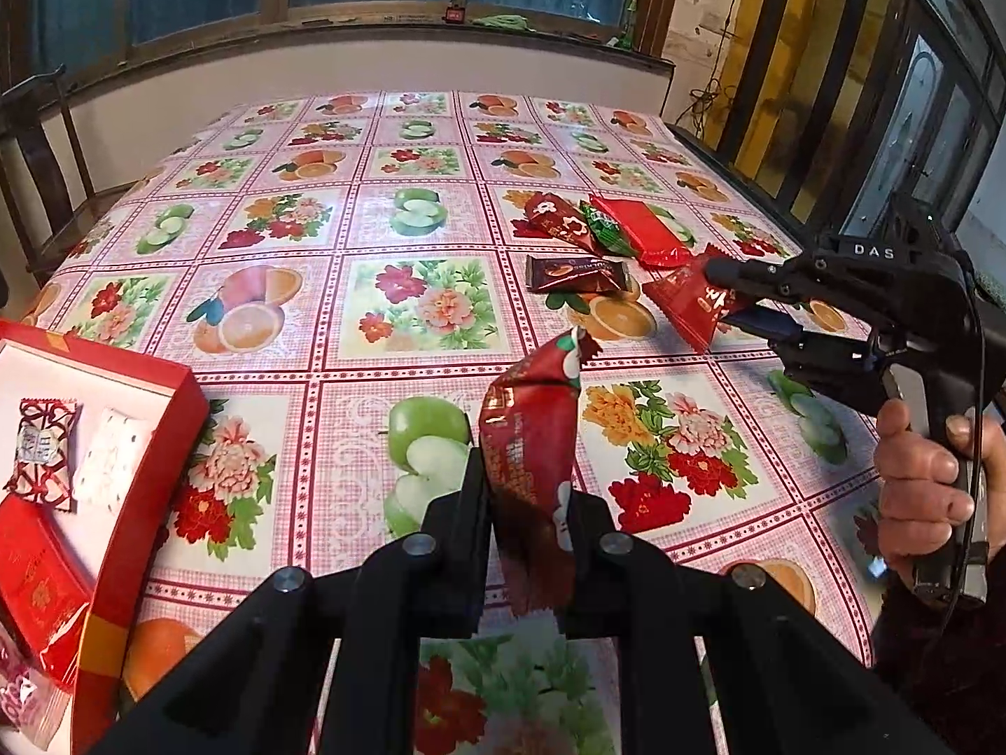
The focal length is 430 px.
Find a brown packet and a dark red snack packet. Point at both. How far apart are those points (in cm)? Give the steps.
Brown packet: pixel (576, 274), depth ≈ 29.2 cm
Dark red snack packet: pixel (531, 480), depth ≈ 8.5 cm
Difference across the image ≈ 8.6 cm
Depth difference = 29.2 − 8.5 = 20.7 cm
Distance = √(difference across the image² + depth difference²) = √(8.6² + 20.7²) = 22.4 cm
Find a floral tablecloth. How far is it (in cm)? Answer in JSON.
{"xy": [414, 298], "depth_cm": 26.3}
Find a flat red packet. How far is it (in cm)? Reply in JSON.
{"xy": [650, 231], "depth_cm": 35.5}
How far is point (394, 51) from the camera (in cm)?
107.0
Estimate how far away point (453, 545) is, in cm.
7.6
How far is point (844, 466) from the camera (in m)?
0.21
